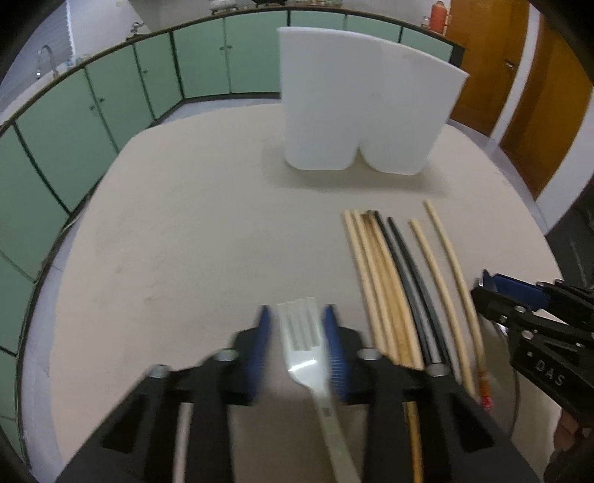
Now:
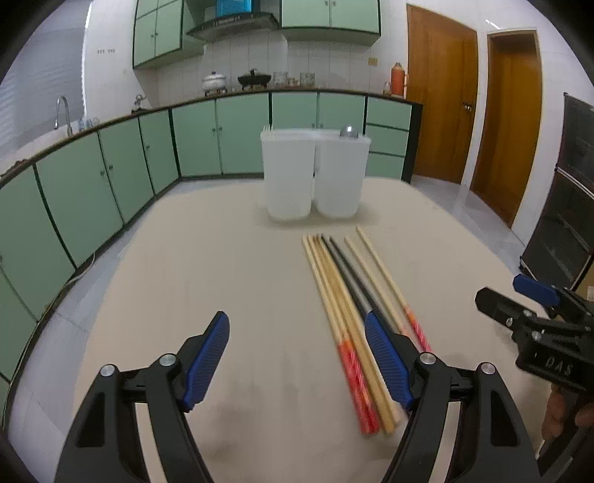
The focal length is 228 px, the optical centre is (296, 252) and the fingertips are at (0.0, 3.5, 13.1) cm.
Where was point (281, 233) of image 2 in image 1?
[307, 195]
